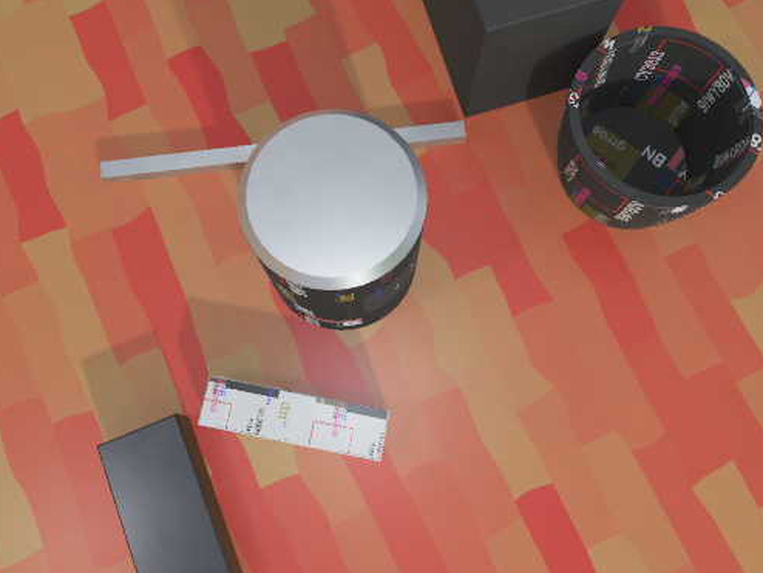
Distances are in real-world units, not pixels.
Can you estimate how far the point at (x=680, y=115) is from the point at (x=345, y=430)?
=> about 23.4 cm
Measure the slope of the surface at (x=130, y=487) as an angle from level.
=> about 0°
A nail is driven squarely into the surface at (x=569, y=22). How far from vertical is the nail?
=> about 90°
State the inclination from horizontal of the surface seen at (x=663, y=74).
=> about 83°
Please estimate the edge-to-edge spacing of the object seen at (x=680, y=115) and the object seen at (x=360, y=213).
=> about 7.6 cm
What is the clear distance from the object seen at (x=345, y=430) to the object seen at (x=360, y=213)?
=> about 3.4 cm
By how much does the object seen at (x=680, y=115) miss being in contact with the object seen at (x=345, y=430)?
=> about 13.7 cm
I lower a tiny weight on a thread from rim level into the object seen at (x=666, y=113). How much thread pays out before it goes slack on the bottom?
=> about 6.5 cm
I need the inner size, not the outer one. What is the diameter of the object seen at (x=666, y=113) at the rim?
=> about 7.9 cm
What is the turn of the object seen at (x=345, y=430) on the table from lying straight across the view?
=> about 11°
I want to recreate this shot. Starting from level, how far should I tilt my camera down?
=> about 79°
